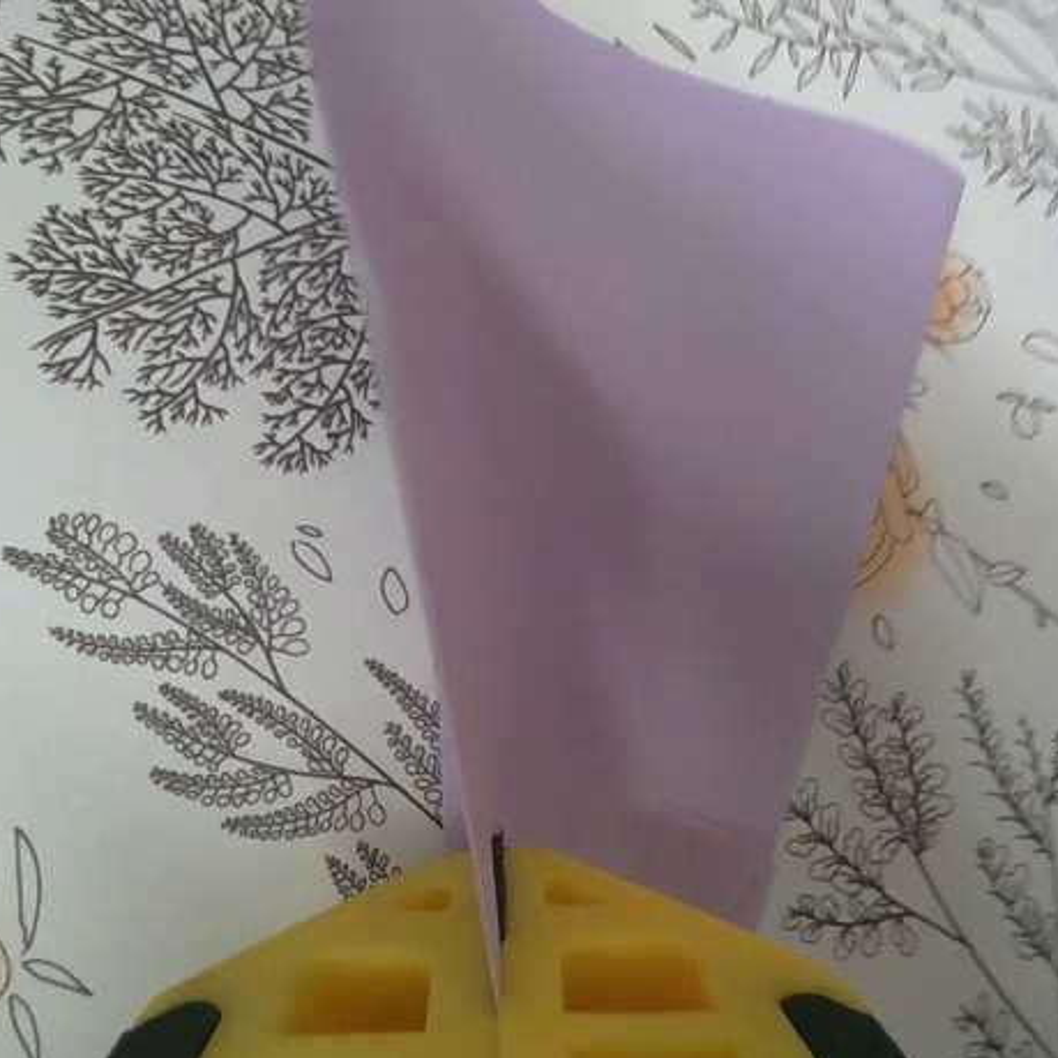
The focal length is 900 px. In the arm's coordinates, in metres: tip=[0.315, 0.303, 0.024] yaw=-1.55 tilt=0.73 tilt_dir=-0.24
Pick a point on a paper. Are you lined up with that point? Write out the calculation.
Paper: pixel (641, 439)
Where the gripper would land, going straight down: (478, 887)
Error right in the image ≈ 0.021 m
Error up in the image ≈ 0.055 m
Image right, in the arm's axes = (cos(yaw), sin(yaw)) = (cos(-1.55), sin(-1.55)) = (0.021, -1.000)
Image up, in the arm's axes = (-sin(yaw), cos(yaw)) = (1.000, 0.021)
Move = error right × image right + error up × image up = 0.021 × (0.021, -1.000) + 0.055 × (1.000, 0.021) = (0.055, -0.020) m
Goal = tip + move = (0.315, 0.303) + (0.055, -0.020) = (0.370, 0.283) m
Distance to move = √(0.055² + (-0.020)²) = 0.059 m
Lined up (within 0.02 m)? 0.059 ≥ 0.02, so no
